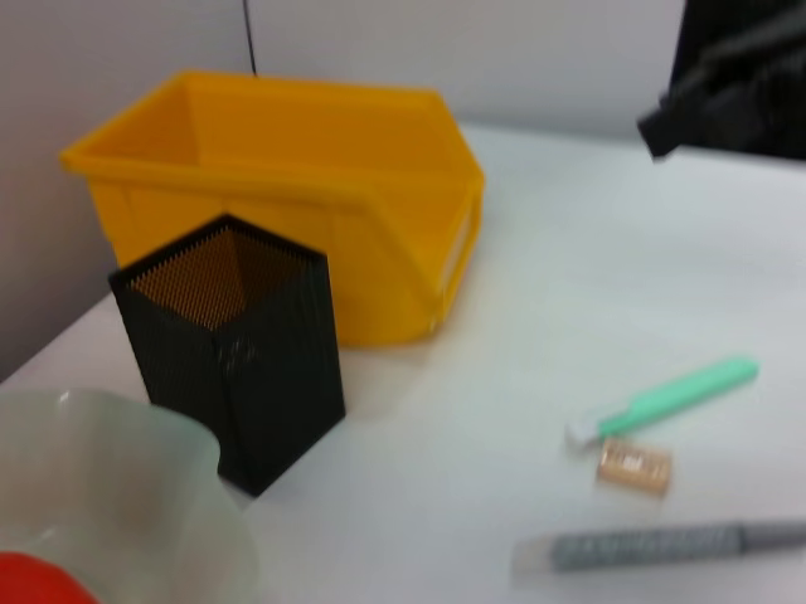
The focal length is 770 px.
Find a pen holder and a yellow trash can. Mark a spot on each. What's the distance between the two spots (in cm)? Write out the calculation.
Pen holder: at (217, 359), depth ~ 32.1 cm
Yellow trash can: at (362, 139), depth ~ 51.3 cm
Gap across the image ~ 14.4 cm
Depth gap = 51.3 - 32.1 = 19.2 cm
Straight-line distance = sqrt(gap across the image**2 + depth gap**2) = sqrt(14.4**2 + 19.2**2) = 24.0 cm
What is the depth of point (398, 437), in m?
0.406
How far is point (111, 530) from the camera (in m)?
0.356
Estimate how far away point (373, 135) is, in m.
0.509
